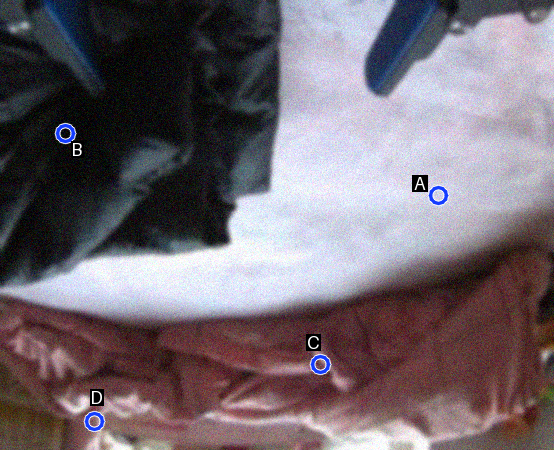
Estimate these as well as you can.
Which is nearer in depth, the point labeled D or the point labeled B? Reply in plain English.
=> The point labeled B, it seems.
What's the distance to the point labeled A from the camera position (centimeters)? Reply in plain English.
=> Close to 24.5 cm.
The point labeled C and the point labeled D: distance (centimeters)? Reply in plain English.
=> It's about 95.0 cm.
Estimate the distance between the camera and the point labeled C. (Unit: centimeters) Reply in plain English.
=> I'd say 49.9 cm.
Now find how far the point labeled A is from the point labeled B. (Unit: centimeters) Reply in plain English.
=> It's about 26.6 cm.
